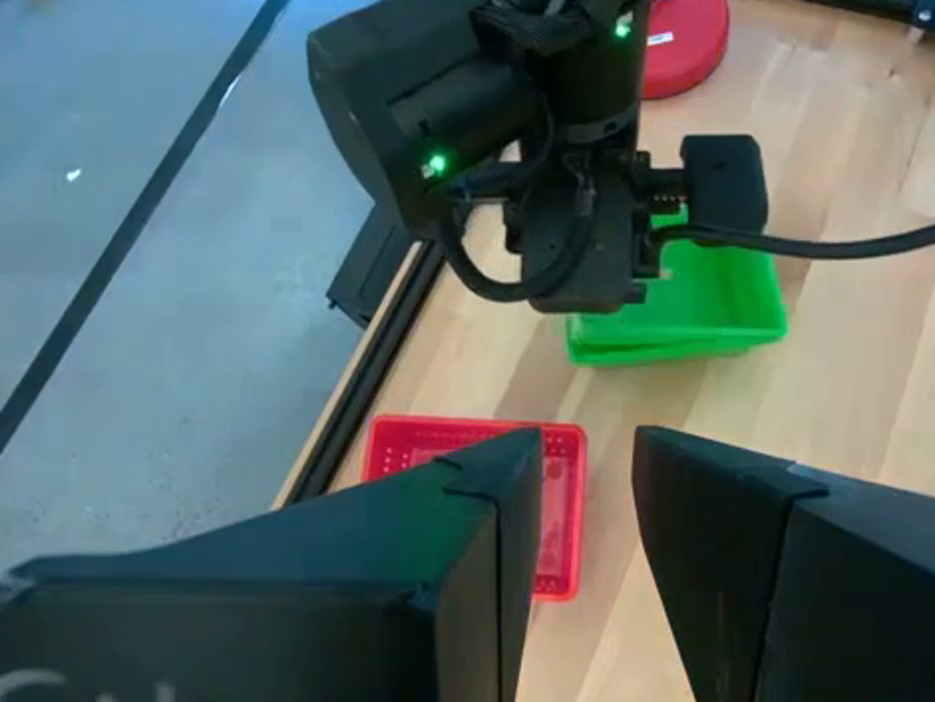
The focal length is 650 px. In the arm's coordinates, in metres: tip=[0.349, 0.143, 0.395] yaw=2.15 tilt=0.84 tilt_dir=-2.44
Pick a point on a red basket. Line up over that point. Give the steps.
Red basket: pixel (558, 508)
Where the gripper would land: (626, 636)
Error right in the image ~ -0.045 m
Error up in the image ~ 0.088 m
Image right, in the arm's axes = (cos(yaw), sin(yaw)) = (cos(2.15), sin(2.15)) = (-0.547, 0.837)
Image up, in the arm's axes = (-sin(yaw), cos(yaw)) = (-0.837, -0.547)
Move = error right * image right + error up * image up = -0.045 * (-0.547, 0.837) + 0.088 * (-0.837, -0.547) = (-0.049, -0.086) m
Goal = tip + move = (0.349, 0.143) + (-0.049, -0.086) = (0.300, 0.057) m
Distance to move = sqrt((-0.049)**2 + (-0.086)**2) = 0.099 m
Lined up before moving (within 0.02 m)? 0.099 >= 0.02, so no
